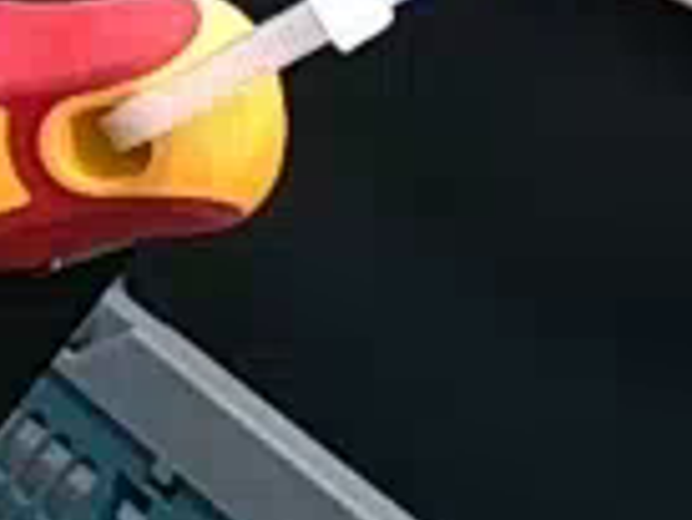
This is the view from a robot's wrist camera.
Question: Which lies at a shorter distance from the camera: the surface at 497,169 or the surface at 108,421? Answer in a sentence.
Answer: The surface at 108,421 is closer.

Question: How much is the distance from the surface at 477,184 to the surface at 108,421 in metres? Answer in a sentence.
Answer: The distance is about 0.124 metres.

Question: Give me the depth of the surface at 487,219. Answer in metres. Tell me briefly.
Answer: Somewhere near 0.334 metres.

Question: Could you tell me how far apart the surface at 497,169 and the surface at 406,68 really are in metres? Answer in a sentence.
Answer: I'd say 0.045 metres.

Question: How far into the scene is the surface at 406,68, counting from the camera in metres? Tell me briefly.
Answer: 0.346 metres or so.

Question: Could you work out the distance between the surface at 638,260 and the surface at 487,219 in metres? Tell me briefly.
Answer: Somewhere around 0.050 metres.

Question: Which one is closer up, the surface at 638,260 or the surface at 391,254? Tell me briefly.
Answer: Going with the surface at 638,260.

